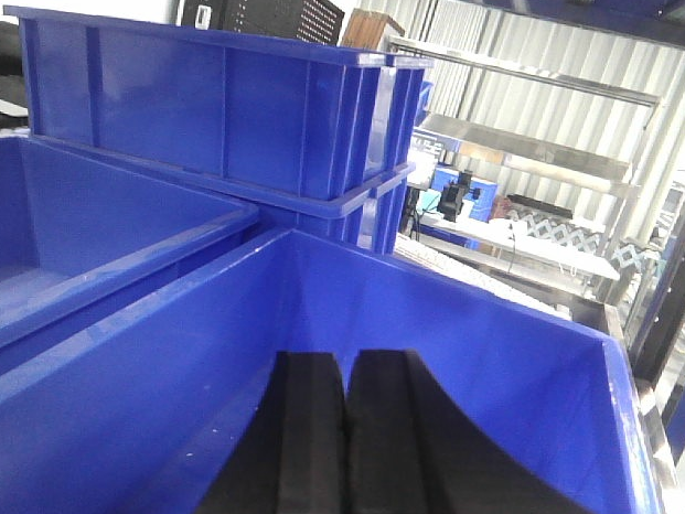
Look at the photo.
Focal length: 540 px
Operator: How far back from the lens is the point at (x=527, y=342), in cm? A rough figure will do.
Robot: About 51 centimeters
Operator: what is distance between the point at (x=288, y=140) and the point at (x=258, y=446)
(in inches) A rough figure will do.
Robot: About 20 inches
